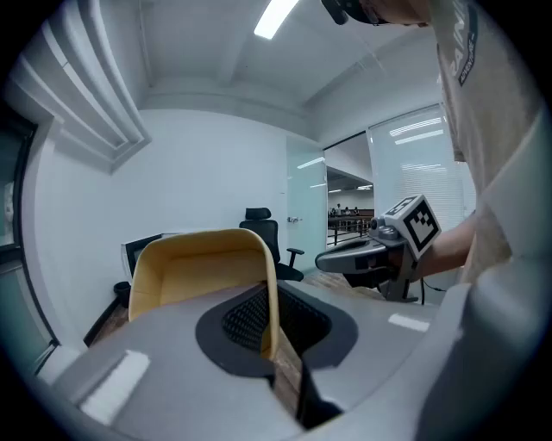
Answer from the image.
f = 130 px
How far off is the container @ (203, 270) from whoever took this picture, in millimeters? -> 145 mm.
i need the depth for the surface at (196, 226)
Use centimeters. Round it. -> 141 cm.
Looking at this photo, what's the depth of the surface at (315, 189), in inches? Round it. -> 89 in.
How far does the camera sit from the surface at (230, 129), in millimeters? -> 1530 mm.
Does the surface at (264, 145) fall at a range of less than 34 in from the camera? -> No.
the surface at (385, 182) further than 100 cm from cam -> Yes.
